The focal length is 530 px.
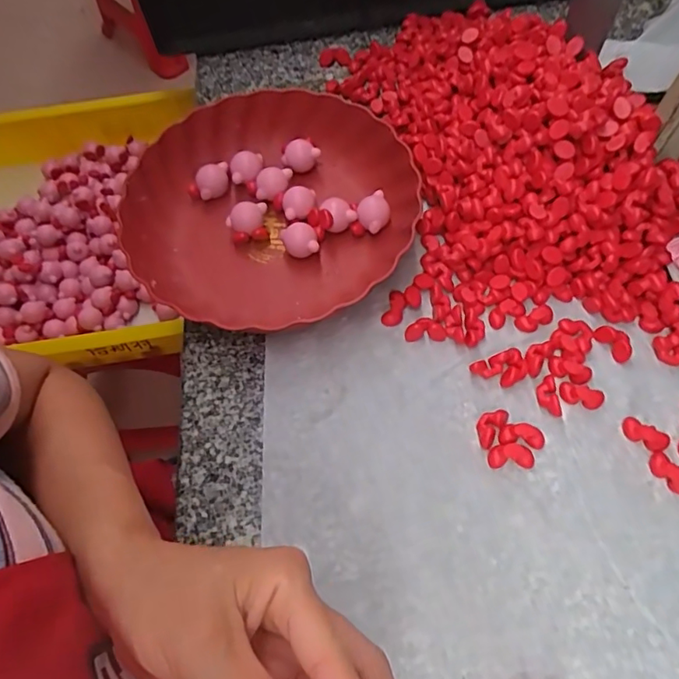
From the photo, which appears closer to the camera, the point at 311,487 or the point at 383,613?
the point at 383,613

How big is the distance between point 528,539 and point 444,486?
64 mm

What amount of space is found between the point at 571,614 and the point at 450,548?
8.3 centimetres

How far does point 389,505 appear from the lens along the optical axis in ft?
1.209

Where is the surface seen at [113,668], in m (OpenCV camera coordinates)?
(-0.099, 0.144, 0.231)

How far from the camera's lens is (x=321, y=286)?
44.9 centimetres

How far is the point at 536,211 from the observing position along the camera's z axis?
0.413 metres

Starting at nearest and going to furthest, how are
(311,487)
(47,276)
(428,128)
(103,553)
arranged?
(103,553) → (311,487) → (428,128) → (47,276)

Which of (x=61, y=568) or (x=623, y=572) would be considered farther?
(x=623, y=572)

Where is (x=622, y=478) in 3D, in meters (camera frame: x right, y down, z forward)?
(0.198, 0.097, 0.371)

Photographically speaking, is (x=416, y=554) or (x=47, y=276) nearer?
(x=416, y=554)

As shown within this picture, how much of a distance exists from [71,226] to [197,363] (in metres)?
0.476

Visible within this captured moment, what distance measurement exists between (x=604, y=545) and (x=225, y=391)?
28.9 cm

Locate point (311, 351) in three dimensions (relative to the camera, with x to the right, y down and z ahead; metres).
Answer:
(-0.023, 0.010, 0.427)

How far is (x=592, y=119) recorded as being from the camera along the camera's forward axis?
402 millimetres

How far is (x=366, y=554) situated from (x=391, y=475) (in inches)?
2.17

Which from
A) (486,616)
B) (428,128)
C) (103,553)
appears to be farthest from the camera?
(428,128)

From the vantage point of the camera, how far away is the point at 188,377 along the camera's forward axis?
0.421 meters

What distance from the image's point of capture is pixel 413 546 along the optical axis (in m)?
0.358

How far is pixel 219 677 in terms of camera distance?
183 mm

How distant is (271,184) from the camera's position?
18.86 inches

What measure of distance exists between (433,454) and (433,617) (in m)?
0.104

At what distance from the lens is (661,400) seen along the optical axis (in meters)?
0.396
